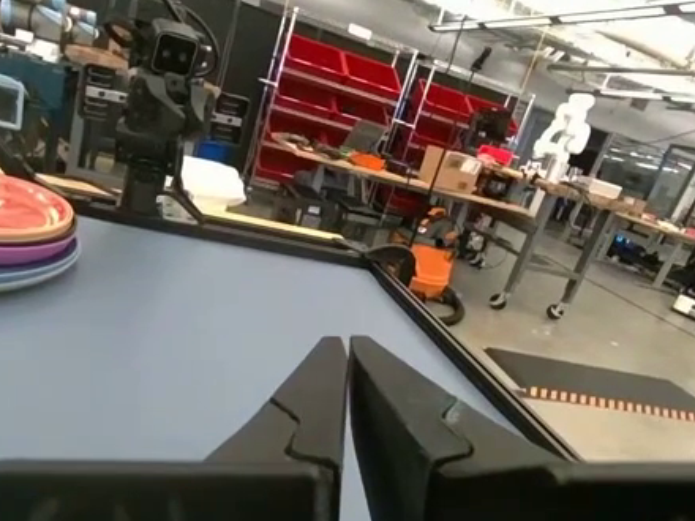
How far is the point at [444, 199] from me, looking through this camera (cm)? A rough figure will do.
about 352 cm
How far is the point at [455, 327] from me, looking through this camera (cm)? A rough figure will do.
about 314 cm
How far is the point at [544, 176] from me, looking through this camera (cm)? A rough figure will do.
about 341 cm
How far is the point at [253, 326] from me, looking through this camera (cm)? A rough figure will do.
about 51 cm
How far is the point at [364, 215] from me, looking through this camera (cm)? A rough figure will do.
about 313 cm
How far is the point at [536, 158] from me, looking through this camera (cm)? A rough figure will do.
about 348 cm
